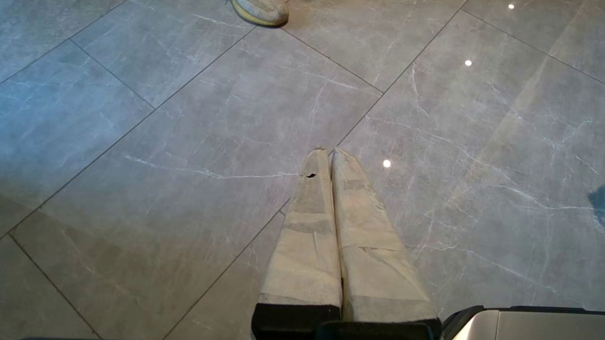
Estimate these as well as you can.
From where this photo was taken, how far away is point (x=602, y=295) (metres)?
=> Around 0.684 m
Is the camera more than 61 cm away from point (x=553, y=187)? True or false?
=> True
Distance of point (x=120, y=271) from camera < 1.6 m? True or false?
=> True
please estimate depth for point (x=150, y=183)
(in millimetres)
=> Around 763 mm
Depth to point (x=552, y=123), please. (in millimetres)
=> Around 863 mm
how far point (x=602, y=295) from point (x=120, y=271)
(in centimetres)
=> Around 96.5 cm
